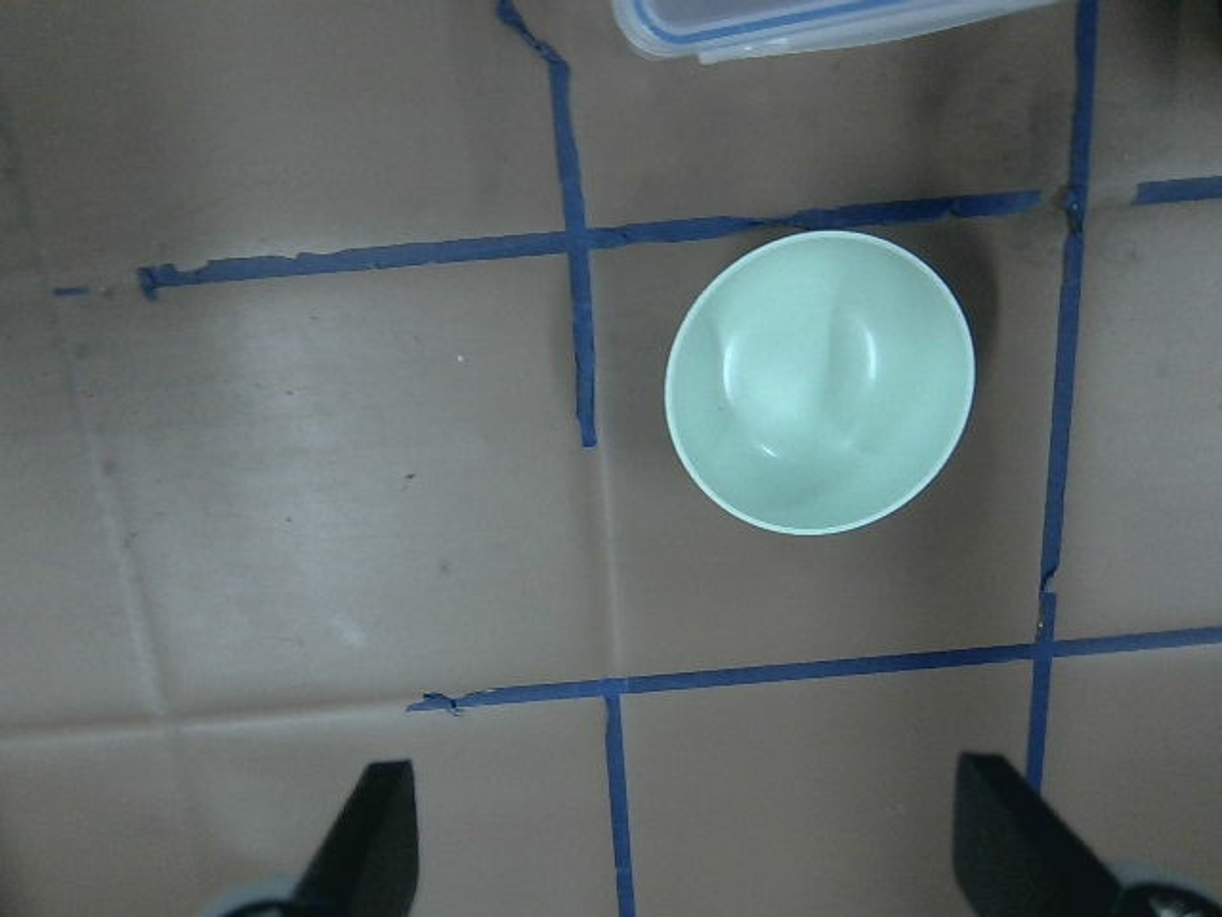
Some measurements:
For the green bowl, the width is 132 mm.
The picture puts the green bowl at a depth of 431 mm.
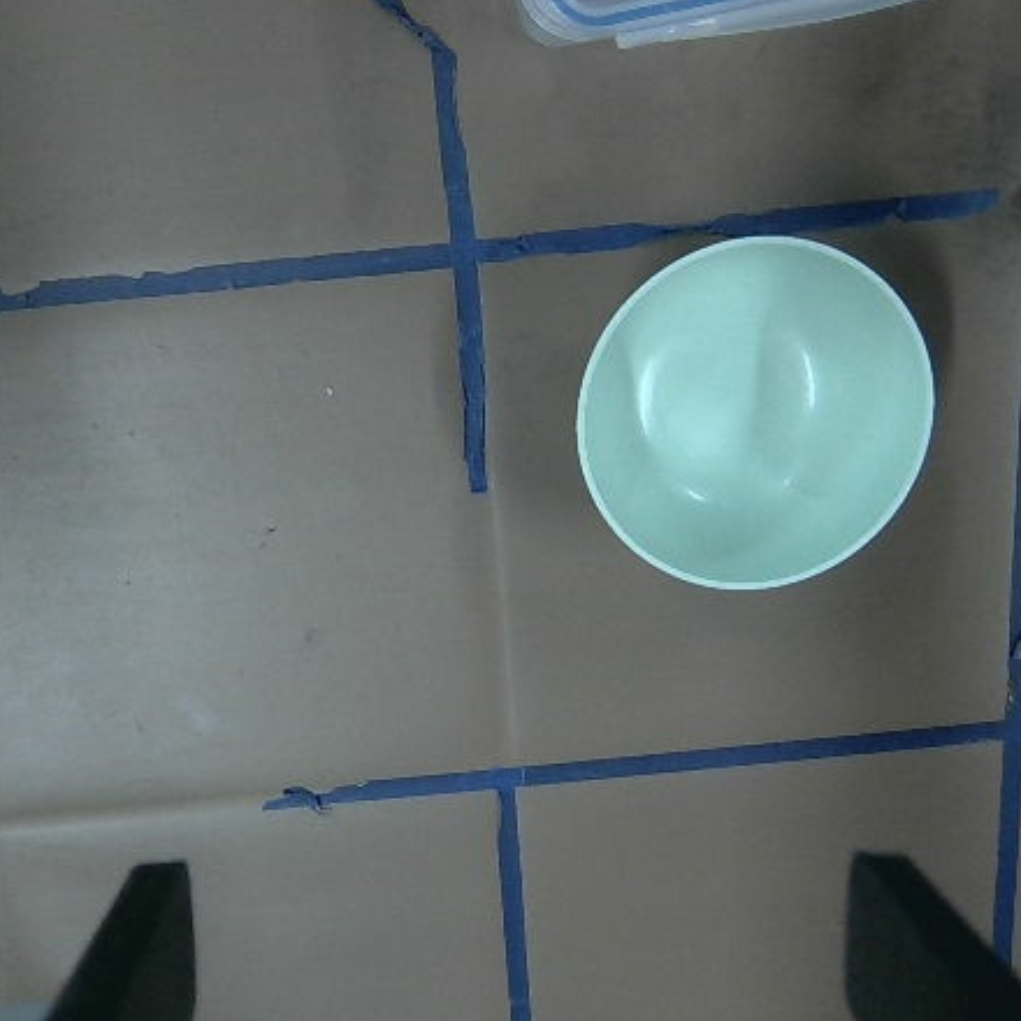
The picture puts the green bowl at a depth of 449 mm.
